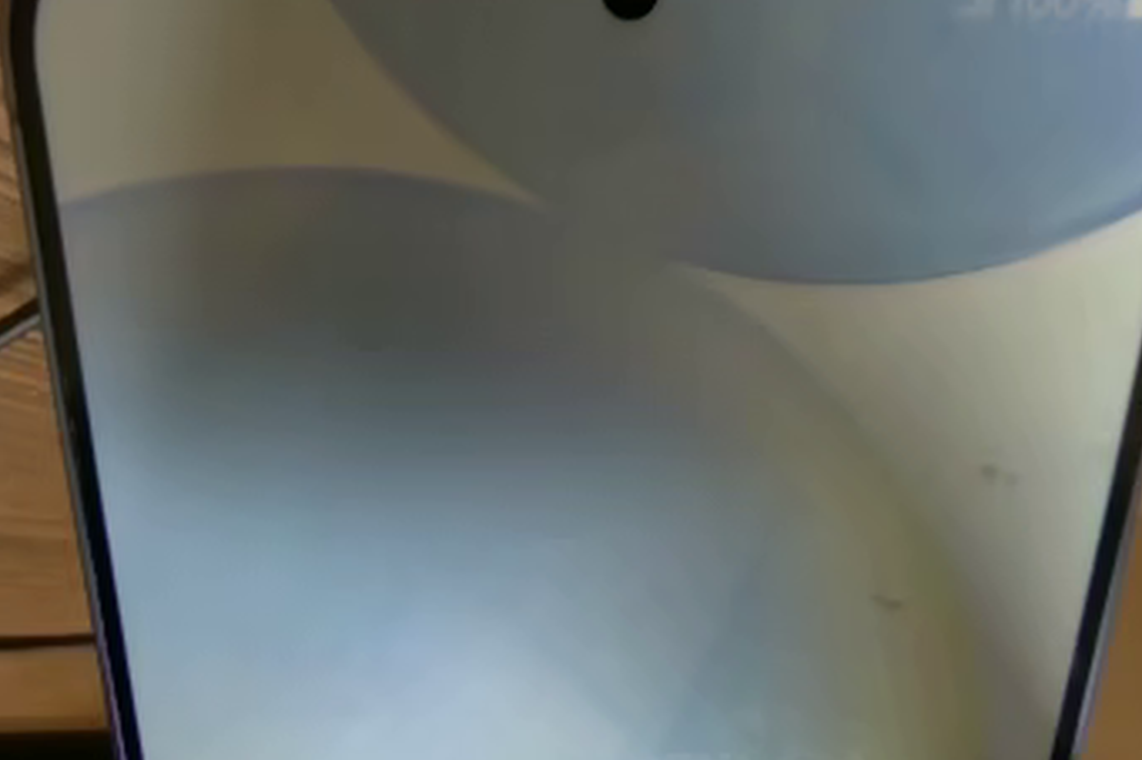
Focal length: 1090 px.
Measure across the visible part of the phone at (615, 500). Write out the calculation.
Actual size ≈ 7.4 cm
Opposite edges: (75, 500), (1133, 500)
Size in the image = 1133 - 75 = 1058 px
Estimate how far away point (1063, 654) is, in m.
0.080
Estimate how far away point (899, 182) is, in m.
0.067
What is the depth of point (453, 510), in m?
0.076
